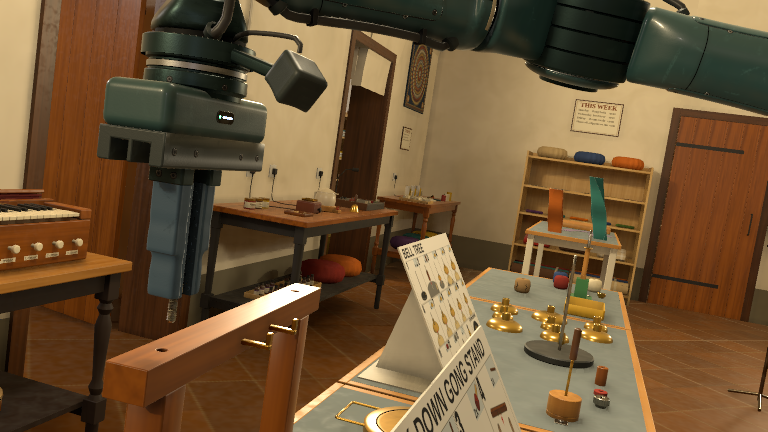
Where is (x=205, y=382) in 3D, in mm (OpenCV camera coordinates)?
(-851, 793, 3247)

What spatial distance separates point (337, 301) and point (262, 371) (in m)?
1.882

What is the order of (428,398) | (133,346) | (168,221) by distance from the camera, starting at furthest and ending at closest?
(133,346)
(428,398)
(168,221)

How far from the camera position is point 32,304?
6.350ft

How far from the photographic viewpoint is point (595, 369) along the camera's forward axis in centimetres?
163.0

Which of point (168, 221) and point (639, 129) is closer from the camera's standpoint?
point (168, 221)

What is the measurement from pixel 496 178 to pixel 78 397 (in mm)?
6279

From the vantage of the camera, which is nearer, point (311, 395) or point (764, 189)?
point (311, 395)

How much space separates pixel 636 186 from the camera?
297.20 inches

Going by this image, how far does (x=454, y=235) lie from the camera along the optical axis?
8190 mm

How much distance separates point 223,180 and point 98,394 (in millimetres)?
1854

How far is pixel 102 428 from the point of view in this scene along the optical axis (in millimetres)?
2616

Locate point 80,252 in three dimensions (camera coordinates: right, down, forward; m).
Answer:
(-0.954, 0.115, 2.142)

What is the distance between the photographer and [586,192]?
303.51 inches

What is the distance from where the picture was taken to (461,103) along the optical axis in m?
8.102

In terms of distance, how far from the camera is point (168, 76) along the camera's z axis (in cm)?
40.3

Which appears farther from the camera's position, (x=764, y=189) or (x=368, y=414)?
(x=764, y=189)

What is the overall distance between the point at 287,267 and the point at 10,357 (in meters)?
2.484

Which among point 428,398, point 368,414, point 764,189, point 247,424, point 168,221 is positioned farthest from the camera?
point 764,189

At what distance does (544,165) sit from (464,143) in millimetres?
971

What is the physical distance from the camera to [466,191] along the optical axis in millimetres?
8128

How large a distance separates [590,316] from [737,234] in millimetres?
5856

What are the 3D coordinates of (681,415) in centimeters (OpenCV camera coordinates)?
(166.2, 111.5, 380.8)
